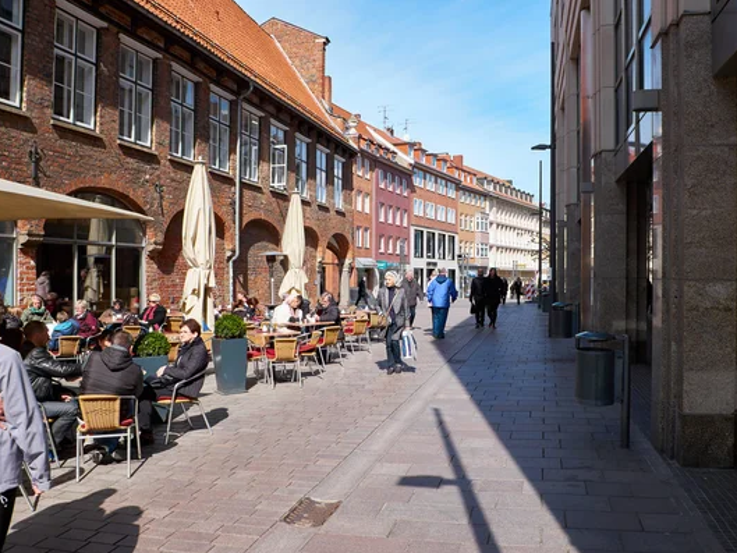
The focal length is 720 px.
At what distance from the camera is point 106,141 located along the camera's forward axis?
622 inches

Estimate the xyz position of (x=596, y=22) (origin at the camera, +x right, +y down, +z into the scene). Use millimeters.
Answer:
(4391, -4875, 13908)

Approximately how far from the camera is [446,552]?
14.2ft

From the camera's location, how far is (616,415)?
8523 mm

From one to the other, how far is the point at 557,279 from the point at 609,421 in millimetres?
21961

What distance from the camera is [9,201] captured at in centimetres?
652

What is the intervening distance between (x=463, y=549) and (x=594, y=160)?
10336 millimetres

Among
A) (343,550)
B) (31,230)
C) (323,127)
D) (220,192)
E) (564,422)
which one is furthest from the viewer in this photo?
(323,127)

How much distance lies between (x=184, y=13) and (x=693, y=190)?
19082 mm

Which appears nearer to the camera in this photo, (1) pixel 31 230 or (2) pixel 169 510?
(2) pixel 169 510

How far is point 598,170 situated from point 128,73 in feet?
35.8

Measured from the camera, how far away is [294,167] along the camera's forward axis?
1076 inches

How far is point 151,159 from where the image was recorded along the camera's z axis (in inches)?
691

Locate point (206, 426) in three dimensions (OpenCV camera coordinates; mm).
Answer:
(-1811, 1685, 8087)

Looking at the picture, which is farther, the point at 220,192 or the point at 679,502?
the point at 220,192

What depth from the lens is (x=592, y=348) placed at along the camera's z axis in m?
7.15

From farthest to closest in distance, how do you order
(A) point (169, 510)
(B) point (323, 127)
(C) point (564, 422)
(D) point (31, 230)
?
(B) point (323, 127), (D) point (31, 230), (C) point (564, 422), (A) point (169, 510)

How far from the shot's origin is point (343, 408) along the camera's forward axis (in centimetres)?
915

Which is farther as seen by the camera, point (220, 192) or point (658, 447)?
point (220, 192)

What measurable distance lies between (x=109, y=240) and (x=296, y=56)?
2106 cm

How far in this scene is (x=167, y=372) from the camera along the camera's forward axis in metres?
7.72

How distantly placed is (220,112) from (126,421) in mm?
16800

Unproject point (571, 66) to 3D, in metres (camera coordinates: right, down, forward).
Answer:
(6.63, -6.86, 23.57)
